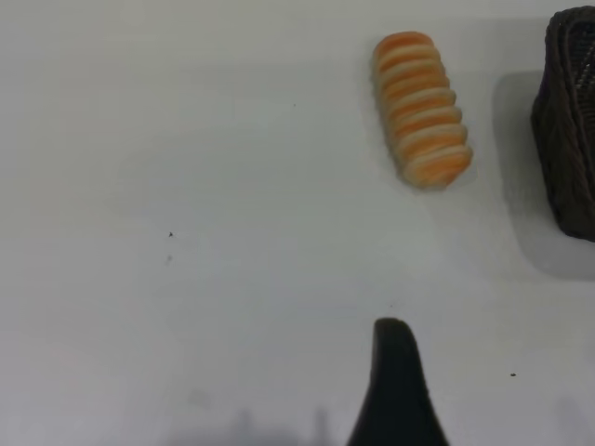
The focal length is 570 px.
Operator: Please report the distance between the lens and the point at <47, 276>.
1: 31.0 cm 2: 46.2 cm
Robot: 2
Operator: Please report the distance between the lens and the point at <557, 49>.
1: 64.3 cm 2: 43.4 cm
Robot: 2
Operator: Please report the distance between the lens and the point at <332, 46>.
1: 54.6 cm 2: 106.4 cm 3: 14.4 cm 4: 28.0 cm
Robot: 1
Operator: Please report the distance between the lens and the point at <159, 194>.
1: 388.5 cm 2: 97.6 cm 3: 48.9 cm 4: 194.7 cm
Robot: 3
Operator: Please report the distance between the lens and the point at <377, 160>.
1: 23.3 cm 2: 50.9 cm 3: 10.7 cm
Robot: 2
